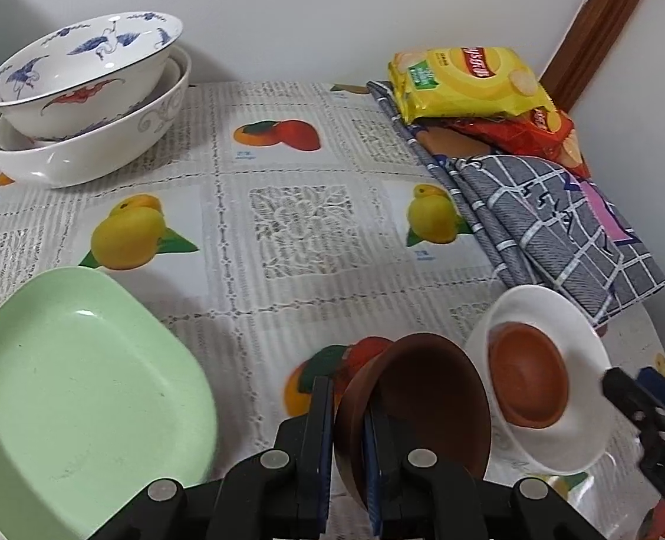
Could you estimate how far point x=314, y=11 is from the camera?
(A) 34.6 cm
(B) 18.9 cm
(A)

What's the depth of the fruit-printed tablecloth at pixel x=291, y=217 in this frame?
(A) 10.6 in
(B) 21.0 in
(A)

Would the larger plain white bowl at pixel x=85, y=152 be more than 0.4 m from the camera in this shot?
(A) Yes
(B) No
(B)

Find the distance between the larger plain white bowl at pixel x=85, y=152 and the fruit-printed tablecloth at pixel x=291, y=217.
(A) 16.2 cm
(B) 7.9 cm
(A)

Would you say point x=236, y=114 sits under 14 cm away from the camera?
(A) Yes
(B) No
(B)

